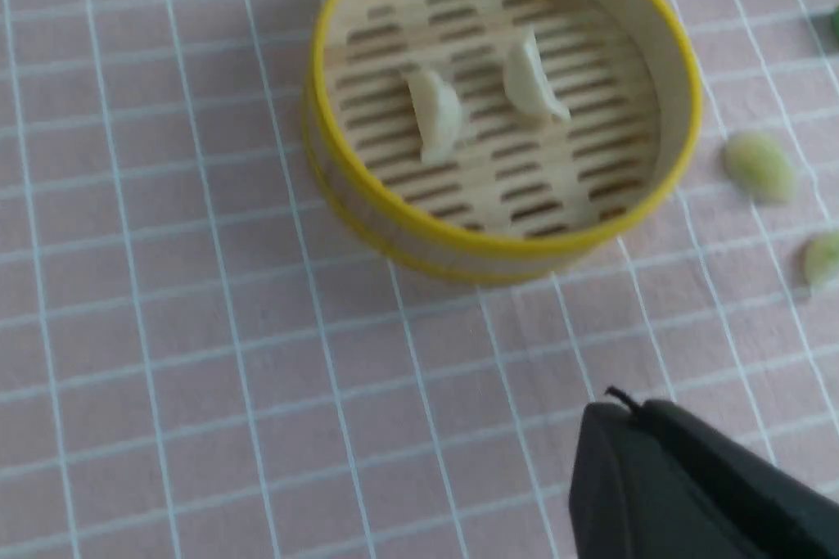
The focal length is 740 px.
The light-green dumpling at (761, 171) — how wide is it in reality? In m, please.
0.058m.
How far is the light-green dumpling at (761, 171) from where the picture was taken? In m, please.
0.510m.
